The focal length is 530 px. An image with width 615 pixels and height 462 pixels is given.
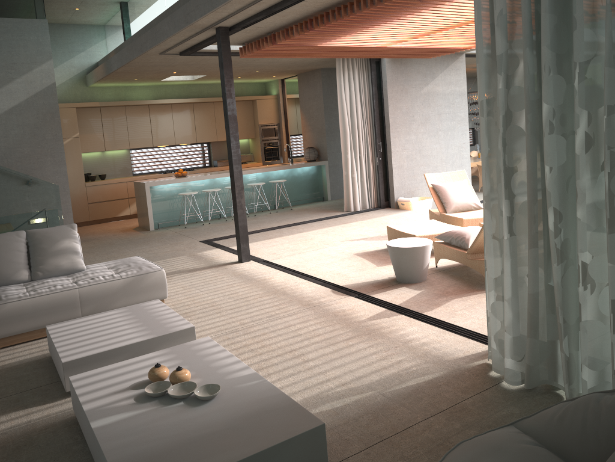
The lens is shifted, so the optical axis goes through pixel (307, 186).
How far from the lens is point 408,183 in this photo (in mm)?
10391

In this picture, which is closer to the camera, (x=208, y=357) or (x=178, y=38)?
(x=208, y=357)

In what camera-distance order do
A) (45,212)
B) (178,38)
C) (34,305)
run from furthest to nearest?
1. (178,38)
2. (45,212)
3. (34,305)

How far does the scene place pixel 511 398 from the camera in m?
3.02

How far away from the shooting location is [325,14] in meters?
5.95

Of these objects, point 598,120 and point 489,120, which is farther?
point 489,120

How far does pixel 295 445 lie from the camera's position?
2.39 metres

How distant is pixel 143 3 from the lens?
9.28 meters

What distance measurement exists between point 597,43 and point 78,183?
10.5 m

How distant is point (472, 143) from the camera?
18626mm

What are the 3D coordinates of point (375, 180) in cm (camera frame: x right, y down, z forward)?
(132, -12, 1041)

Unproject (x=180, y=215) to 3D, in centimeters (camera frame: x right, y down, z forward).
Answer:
(-248, 57, 1035)

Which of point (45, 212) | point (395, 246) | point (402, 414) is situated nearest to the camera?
point (402, 414)

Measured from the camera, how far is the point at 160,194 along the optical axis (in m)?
10.1

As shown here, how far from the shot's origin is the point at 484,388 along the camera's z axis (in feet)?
10.3

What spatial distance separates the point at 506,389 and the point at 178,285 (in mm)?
3871

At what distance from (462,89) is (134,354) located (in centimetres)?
921

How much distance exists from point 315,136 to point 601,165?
9.72 m

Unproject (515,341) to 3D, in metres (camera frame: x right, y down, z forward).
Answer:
(1.21, 0.90, 3.10)

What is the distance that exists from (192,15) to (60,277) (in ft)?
10.5

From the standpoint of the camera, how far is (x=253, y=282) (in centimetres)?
584

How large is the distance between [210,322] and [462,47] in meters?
6.51

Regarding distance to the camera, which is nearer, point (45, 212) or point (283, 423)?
point (283, 423)
